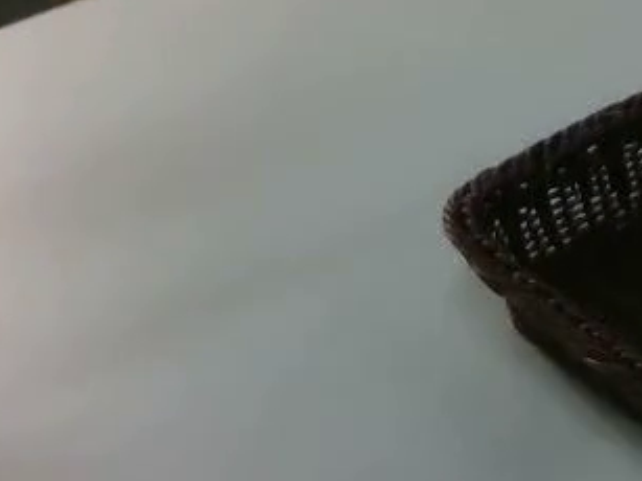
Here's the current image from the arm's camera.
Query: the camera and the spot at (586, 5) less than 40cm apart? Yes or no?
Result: no
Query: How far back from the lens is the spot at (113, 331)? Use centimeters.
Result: 66.9cm
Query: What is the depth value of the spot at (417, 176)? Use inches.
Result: 29.6in
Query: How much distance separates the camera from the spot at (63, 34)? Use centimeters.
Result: 93.5cm
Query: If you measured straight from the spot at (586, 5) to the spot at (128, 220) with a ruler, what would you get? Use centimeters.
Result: 36.4cm
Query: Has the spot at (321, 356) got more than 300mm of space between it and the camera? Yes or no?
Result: yes
